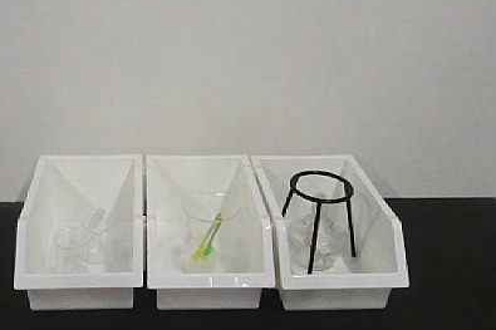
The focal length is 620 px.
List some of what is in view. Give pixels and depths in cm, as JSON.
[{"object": "glassware in left bin", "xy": [83, 249], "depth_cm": 85.4}, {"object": "yellow green dropper", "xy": [205, 250], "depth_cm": 85.8}, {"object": "glass beaker in middle bin", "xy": [206, 222], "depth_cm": 94.0}, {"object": "black wire tripod stand", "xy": [294, 192], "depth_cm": 92.7}, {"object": "glass flask in right bin", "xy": [332, 256], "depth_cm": 86.6}]
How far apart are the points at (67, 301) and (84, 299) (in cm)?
2.2
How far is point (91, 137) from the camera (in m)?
0.976
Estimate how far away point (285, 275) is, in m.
0.745
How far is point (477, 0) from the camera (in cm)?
90.4
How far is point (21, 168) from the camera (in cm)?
99.2
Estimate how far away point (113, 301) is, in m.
0.774
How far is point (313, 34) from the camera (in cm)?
91.3
